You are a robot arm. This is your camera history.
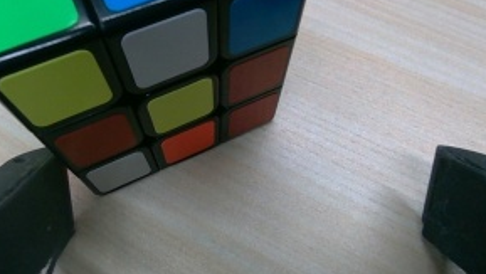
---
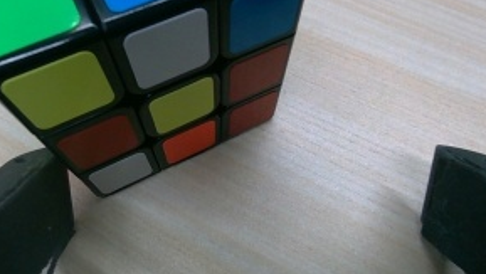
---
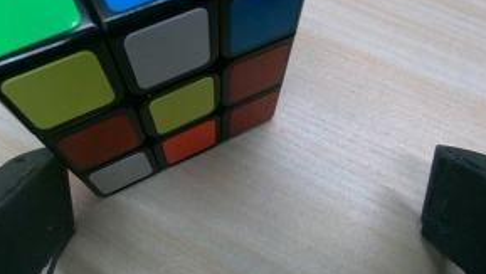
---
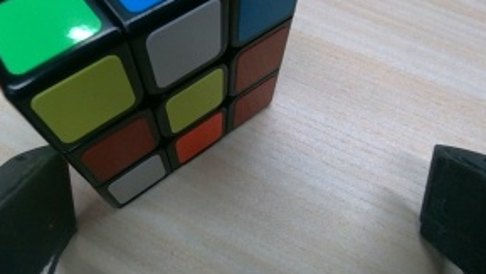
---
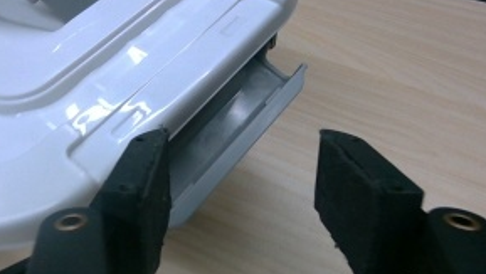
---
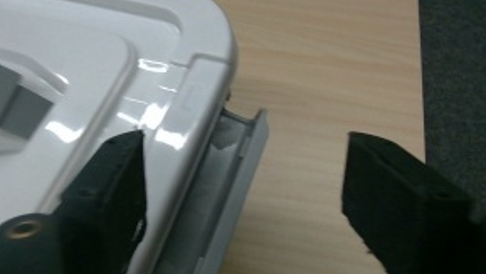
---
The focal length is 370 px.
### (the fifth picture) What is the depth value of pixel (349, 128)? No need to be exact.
268mm

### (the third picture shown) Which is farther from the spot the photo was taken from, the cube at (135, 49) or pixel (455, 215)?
pixel (455, 215)

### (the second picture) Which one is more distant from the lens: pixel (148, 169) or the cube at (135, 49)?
pixel (148, 169)

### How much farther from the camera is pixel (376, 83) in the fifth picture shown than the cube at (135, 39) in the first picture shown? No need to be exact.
239mm

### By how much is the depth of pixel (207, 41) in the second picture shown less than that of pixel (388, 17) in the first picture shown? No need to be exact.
76mm

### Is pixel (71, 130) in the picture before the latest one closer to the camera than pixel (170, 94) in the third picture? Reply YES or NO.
NO

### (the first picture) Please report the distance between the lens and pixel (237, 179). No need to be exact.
105mm

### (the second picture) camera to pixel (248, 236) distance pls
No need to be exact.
98mm

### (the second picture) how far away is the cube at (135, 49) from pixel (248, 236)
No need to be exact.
62mm

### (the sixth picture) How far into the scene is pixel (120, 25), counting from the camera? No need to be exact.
197mm

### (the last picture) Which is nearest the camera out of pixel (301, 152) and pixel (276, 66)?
pixel (301, 152)

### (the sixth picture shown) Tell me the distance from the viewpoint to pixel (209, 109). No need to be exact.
160mm

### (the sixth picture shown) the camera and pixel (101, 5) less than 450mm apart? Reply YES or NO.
YES

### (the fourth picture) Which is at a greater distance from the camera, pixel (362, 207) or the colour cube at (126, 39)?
pixel (362, 207)

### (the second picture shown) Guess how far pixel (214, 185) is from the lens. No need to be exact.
104mm

